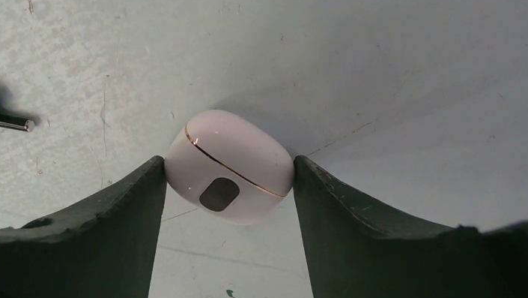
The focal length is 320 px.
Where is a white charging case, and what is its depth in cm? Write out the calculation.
Pixel: (230, 173)
Edge pixels: (176, 137), (282, 198)
Apparent size = √((282 − 176)² + (198 − 137)²) = 122 px
Physical size ≈ 5.1 cm
Depth = focal length × physical size ÷ apparent size = 320 × 5.1 ÷ 122 = 13.4 cm
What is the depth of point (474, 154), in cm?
14.4
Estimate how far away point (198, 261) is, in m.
0.19
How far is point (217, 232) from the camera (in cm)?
17.6
